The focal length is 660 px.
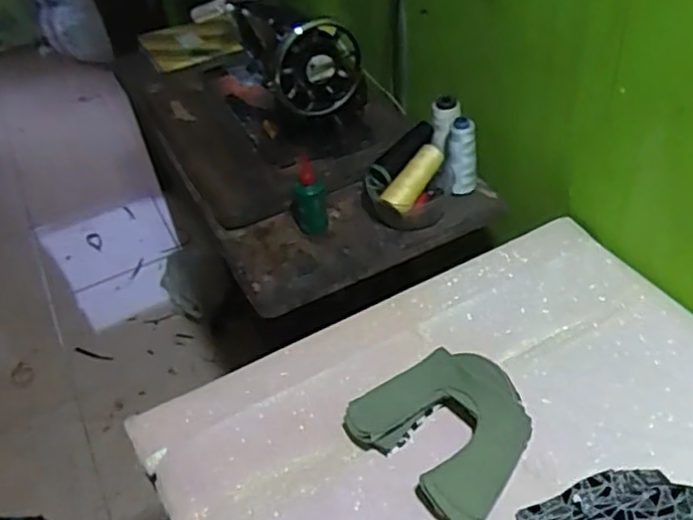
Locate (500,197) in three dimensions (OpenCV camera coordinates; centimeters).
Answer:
(22.5, -9.1, 96.7)

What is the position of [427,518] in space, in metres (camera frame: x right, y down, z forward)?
(0.076, 0.242, 0.618)

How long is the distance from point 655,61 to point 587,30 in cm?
10.7

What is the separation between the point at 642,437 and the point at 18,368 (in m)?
1.551

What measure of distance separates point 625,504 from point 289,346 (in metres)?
0.394

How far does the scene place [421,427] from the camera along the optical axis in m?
0.682

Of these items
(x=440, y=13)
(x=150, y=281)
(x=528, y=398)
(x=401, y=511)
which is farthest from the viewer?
(x=150, y=281)

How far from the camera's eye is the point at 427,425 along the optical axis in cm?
68.4

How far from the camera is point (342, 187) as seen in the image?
1.010 metres

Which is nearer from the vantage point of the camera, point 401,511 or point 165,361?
point 401,511

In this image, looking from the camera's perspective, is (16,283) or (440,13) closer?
(440,13)

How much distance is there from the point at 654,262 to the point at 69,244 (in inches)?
71.19

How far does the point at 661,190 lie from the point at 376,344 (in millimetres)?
362

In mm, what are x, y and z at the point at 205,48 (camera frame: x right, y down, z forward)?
(-272, -408, 1291)

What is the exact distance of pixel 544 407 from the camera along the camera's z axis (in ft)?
2.285

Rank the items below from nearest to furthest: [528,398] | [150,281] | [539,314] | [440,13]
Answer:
[528,398]
[539,314]
[440,13]
[150,281]

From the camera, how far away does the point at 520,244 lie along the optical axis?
0.869 m

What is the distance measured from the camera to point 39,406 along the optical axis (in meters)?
1.653

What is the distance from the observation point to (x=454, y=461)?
621 mm

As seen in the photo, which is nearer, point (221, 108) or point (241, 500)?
point (241, 500)

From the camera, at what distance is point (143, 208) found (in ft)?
7.310

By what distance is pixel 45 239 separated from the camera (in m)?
2.203

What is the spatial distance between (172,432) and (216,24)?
911 mm
